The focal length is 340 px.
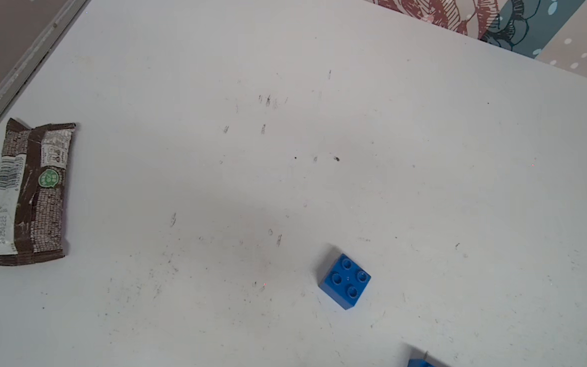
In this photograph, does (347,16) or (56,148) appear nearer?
(56,148)

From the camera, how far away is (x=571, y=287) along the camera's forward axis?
0.359m

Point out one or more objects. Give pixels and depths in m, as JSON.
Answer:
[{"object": "brown snack wrapper", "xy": [29, 192], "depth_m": 0.265}]

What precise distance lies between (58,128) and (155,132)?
0.086 meters

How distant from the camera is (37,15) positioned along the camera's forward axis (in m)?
0.403

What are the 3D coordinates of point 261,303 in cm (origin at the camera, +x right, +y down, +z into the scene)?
(-2.9, 9.7, 28.4)

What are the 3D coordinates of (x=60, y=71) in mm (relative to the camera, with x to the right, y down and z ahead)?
(-246, -110, 342)

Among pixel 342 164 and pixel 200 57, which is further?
pixel 200 57

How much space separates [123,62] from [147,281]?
23.1 centimetres

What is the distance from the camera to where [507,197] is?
1.294 feet

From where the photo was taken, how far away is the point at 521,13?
0.508m

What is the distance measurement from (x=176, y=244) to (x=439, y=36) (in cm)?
44.2

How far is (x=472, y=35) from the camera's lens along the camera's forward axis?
54.2 cm

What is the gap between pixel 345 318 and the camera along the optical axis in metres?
0.295

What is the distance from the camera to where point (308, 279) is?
0.994 ft

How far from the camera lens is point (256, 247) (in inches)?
12.02

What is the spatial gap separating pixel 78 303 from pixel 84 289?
0.035 feet

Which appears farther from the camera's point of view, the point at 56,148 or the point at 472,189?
the point at 472,189
